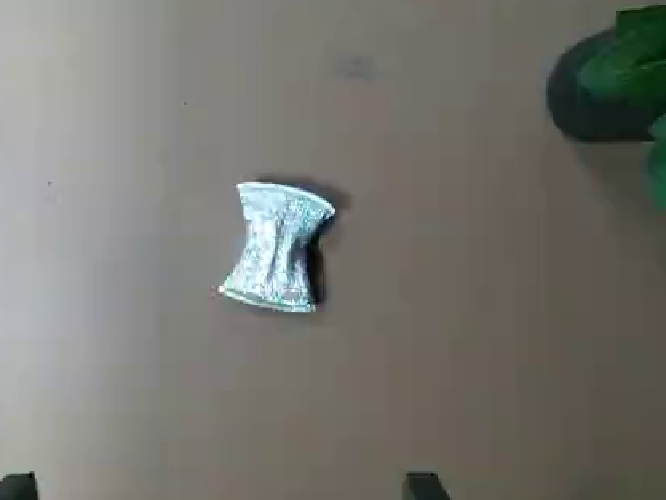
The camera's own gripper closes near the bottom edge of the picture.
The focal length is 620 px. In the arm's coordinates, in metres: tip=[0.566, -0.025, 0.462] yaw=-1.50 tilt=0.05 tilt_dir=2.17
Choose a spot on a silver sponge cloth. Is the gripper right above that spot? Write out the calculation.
Silver sponge cloth: pixel (275, 245)
Spot straight below the gripper: (271, 255)
Error right in the picture ≈ 0.004 m
Error up in the picture ≈ 0.011 m
Picture right, in the arm's axes = (cos(yaw), sin(yaw)) = (cos(-1.50), sin(-1.50)) = (0.071, -0.997)
Picture up, in the arm's axes = (-sin(yaw), cos(yaw)) = (0.997, 0.071)
Move = error right × picture right + error up × picture up = 0.004 × (0.071, -0.997) + 0.011 × (0.997, 0.071) = (0.011, -0.003) m
New position = tip + move = (0.566, -0.025) + (0.011, -0.003) = (0.577, -0.028) m
Length of the move = √(0.011² + (-0.003)²) = 0.011 m
Lined up (within 0.02 m)? 0.011 < 0.02, so yes
